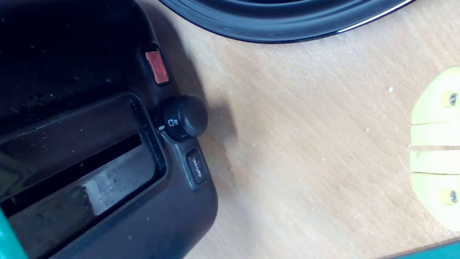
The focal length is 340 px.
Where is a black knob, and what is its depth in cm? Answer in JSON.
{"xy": [184, 111], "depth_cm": 26.6}
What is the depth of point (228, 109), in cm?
32.3
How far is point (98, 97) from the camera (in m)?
0.227
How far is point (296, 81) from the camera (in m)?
0.278
